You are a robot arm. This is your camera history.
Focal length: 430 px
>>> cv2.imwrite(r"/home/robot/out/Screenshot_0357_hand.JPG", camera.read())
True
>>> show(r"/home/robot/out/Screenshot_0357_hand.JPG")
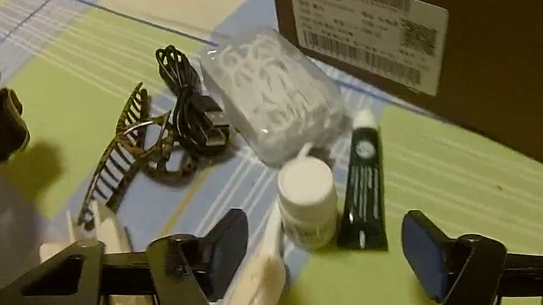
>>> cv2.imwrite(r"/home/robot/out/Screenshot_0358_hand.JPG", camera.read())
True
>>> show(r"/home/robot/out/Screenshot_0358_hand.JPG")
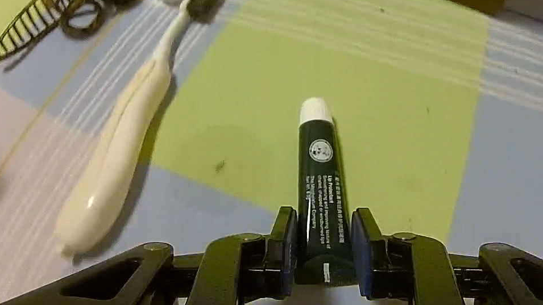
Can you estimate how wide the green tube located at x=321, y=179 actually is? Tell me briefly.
About 1.6 cm, judging by the image.
